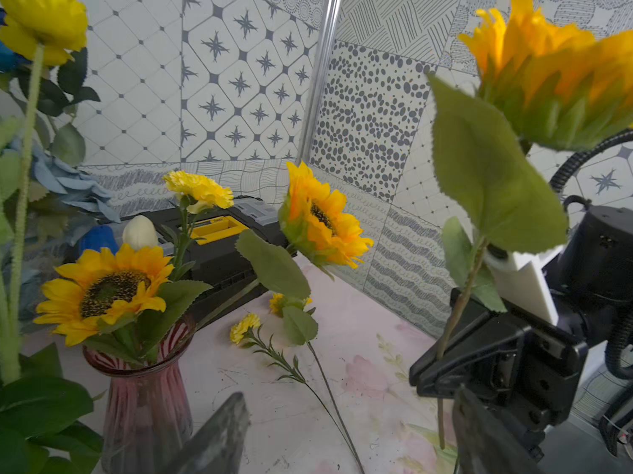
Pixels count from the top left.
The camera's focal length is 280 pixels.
Tell me the sideways distance I'd have to cover to line up with the sunflower stem seen at (31, 114). Answer in millimeters. About 211 millimetres to the left.
How far should you strafe to line up with the white tulip seen at (140, 237), in millimeters? Probably 246 millimetres to the left.
How far is the sunflower stem seen at (31, 114) displaced vertically from the end effector's aim, in the end effector frame, in millimeters? Roughly 76 millimetres up.
